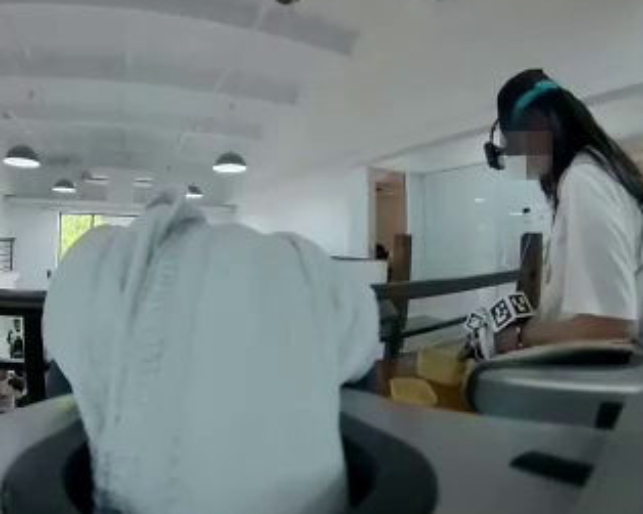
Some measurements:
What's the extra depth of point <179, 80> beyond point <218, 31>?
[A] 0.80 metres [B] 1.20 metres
A
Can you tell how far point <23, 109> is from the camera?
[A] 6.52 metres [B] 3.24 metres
B
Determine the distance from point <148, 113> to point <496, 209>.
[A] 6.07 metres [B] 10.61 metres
A
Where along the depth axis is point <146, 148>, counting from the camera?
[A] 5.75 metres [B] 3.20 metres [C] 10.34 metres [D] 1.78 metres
A
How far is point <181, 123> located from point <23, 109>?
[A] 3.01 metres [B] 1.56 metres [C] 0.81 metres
A
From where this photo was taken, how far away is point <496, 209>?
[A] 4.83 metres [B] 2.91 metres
A
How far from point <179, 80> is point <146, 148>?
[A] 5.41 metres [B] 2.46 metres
B
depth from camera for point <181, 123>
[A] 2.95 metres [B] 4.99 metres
B
